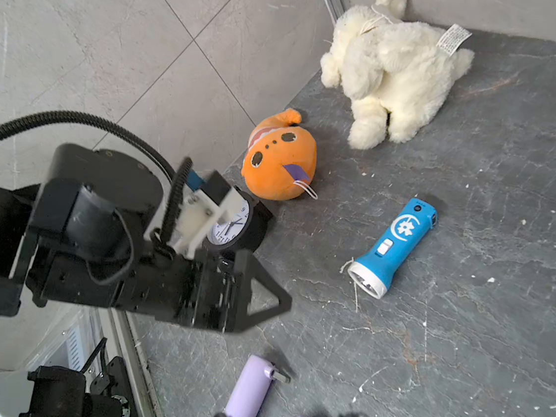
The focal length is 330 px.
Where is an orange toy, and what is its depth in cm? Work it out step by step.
Pixel: (283, 151)
Edges: (246, 154), (316, 154)
Span in pixels = 316 - 246 = 70 px
Physical span ~ 10.2 cm
Distance = focal length * physical span / span in pixels = 330 * 10.2 / 70 = 48.1 cm
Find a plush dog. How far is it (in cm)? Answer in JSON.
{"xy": [395, 74], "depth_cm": 42.1}
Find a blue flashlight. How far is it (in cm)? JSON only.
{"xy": [372, 270], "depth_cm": 35.8}
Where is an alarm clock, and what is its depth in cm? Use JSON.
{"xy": [241, 233], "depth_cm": 49.9}
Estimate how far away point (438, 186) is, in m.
0.413
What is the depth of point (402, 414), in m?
0.321
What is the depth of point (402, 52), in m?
0.401
